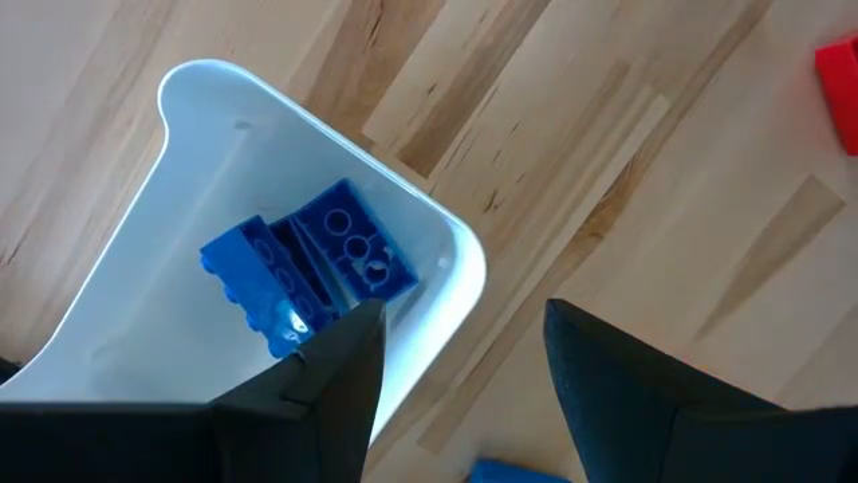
Question: To make the blue block seen at (350,236) bump the red block seen at (838,54) by a sideways shove, should the shove go leftward or rightward, as the camera sees it?
Answer: rightward

Question: If you slide a sheet of paper up over the printed photo from its bottom edge, which of the blue block seen at (350,236) or the red block seen at (838,54) gets hidden first?
Answer: the blue block

Question: Would a coin placed midway between the blue block seen at (350,236) and the red block seen at (838,54) be on the left of the red block seen at (838,54) in the photo?
Answer: yes

